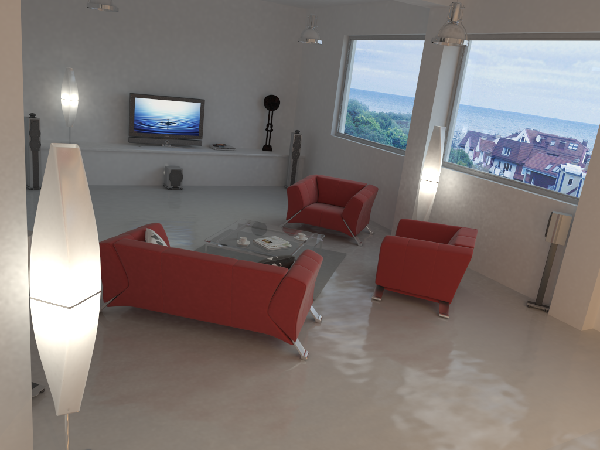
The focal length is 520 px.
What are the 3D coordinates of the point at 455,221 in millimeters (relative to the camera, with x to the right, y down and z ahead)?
(2145, -53, 7166)

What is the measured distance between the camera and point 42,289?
2413 millimetres

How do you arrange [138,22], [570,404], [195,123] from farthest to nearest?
[195,123] > [138,22] > [570,404]

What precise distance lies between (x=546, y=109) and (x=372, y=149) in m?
3.15

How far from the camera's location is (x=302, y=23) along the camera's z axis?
10498 millimetres

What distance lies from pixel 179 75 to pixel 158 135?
1.18 m

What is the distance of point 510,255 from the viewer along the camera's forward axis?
6.40 metres

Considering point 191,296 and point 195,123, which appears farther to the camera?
point 195,123

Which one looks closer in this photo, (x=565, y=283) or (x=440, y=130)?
(x=565, y=283)

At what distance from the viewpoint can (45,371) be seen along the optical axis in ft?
8.54

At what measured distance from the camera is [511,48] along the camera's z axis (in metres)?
6.44

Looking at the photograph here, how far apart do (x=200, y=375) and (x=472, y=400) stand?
2.06 meters

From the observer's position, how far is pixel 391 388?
3.98m

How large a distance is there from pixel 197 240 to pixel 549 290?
4307 mm

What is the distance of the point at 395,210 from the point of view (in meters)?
7.96

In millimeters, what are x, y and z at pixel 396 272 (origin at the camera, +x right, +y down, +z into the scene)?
(1025, 508, 5528)

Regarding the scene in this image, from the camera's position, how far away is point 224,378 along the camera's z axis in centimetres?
384

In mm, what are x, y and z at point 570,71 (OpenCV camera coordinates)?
(3009, -1705, 5783)

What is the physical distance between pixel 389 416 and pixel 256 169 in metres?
7.26

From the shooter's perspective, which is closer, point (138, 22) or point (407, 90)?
point (407, 90)

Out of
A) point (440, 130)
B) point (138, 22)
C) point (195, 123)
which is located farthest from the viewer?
point (195, 123)

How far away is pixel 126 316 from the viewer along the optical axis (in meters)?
4.58

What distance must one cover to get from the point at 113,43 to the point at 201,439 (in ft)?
25.3
